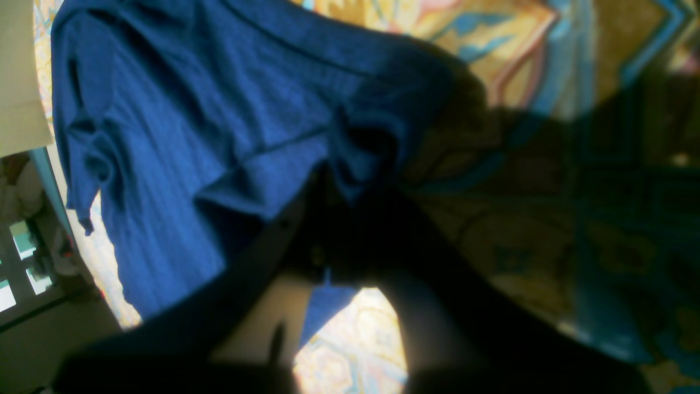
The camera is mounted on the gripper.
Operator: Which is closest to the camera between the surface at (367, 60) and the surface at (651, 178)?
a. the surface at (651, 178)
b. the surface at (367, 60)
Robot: a.
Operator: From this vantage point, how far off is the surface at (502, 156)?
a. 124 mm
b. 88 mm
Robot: b.
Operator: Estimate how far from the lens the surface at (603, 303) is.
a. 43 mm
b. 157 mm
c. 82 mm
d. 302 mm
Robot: c.
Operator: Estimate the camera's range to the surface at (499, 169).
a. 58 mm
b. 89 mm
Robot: b.
